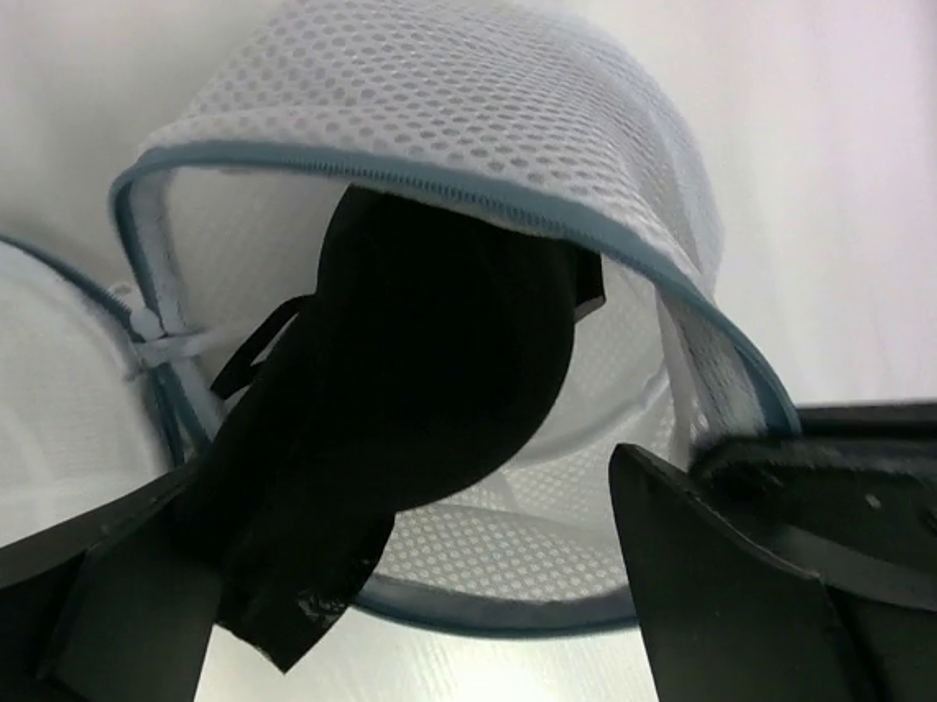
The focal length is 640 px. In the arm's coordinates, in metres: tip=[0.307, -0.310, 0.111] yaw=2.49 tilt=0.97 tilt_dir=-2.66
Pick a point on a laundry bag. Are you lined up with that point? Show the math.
Laundry bag: at (22, 408)
Going straight down, the gripper lands at: (423, 463)
Offset right in the image ~ -0.082 m
Offset up in the image ~ 0.010 m
Image right, in the arm's axes = (cos(yaw), sin(yaw)) = (cos(2.49), sin(2.49)) = (-0.795, 0.606)
Image up, in the arm's axes = (-sin(yaw), cos(yaw)) = (-0.606, -0.795)
Move = offset right * image right + offset up * image up = -0.082 * (-0.795, 0.606) + 0.010 * (-0.606, -0.795) = (0.059, -0.058) m
Goal = tip + move = (0.307, -0.310) + (0.059, -0.058) = (0.366, -0.368) m
Distance to move = sqrt(0.059**2 + (-0.058)**2) = 0.083 m
Lined up (within 0.02 m)? 0.083 >= 0.02, so no
